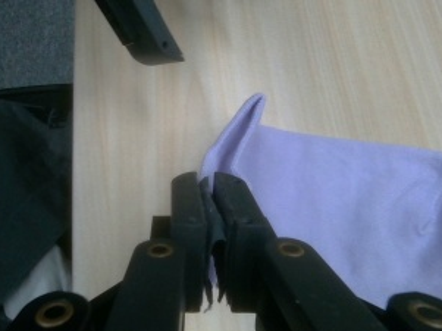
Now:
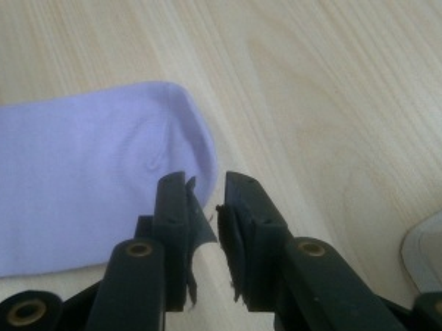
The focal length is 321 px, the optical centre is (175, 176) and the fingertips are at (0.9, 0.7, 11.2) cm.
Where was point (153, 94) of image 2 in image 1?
[435, 164]
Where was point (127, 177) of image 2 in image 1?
[396, 234]
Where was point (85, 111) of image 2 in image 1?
[364, 159]
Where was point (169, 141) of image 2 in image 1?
out of view
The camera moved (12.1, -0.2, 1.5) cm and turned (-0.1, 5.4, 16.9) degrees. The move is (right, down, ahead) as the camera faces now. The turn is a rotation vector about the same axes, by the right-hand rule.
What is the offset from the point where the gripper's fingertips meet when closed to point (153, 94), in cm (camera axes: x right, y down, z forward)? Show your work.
In image 1: (435, 164)
Lens distortion: small
With the camera's turn undone = (435, 164) rotated by (0.1, -5.4, -16.9) degrees = (375, 98)
Parallax in x = 375 - 153 = 222 px
Pixels from centre = 375 - 175 = 200 px
Depth = (focal length * move right - pixels from centre * move ahead) / parallax = (321 * 12.1 - 200 * 1.5) / 222 = (3884.1 - 300) / 222 = 3584.1 / 222 = 16.1 cm
Right of the camera = (x - centre x) * depth / focal length = (153 - 175) * 16.1 / 321 = -1.1 cm
Down from the camera = (y - centre y) * depth / focal length = (94 - 176) * 16.1 / 321 = -4.1 cm
From the fingertips = (right, down, depth) - fingertips = (-1.1, -4.1, 16.1) - (0.9, 0.7, 11.2) = (-2.0, -4.8, 4.9) cm
Between the fingers? no
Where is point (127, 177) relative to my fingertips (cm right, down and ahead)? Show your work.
In image 1: (396, 234)
Lens distortion: small
With the camera's turn undone = (396, 234) rotated by (0.1, -5.4, -16.9) degrees = (361, 171)
Parallax in x = 361 - 127 = 234 px
Pixels from centre = 361 - 175 = 186 px
Depth = (focal length * move right - pixels from centre * move ahead) / parallax = (321 * 12.1 - 186 * 1.5) / 234 = (3884.1 - 279) / 234 = 3605.1 / 234 = 15.4 cm
Right of the camera = (x - centre x) * depth / focal length = (127 - 175) * 15.4 / 321 = -2.3 cm
Down from the camera = (y - centre y) * depth / focal length = (177 - 176) * 15.4 / 321 = 0.0 cm
From the fingertips = (right, down, depth) - fingertips = (-2.3, 0.0, 15.4) - (0.9, 0.7, 11.2) = (-3.2, -0.7, 4.2) cm
Between the fingers? no
